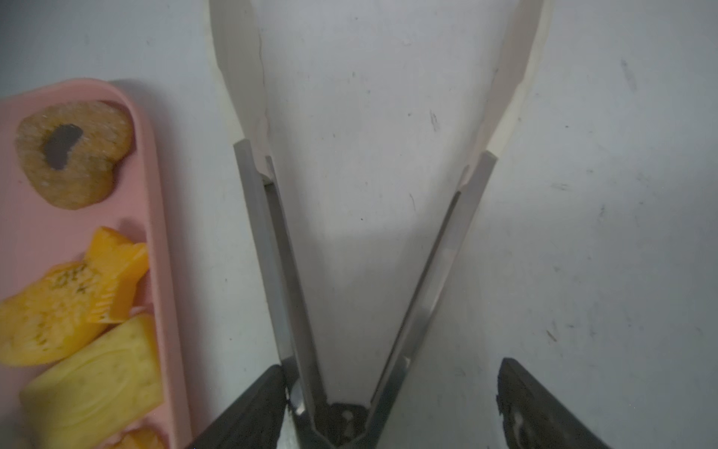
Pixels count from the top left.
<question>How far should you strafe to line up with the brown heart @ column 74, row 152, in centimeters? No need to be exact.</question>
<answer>Left by 14 cm</answer>
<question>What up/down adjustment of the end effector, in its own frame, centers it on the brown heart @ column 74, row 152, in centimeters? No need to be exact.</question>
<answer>Up by 7 cm</answer>
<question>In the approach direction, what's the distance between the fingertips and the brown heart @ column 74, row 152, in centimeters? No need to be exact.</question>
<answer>6 cm</answer>
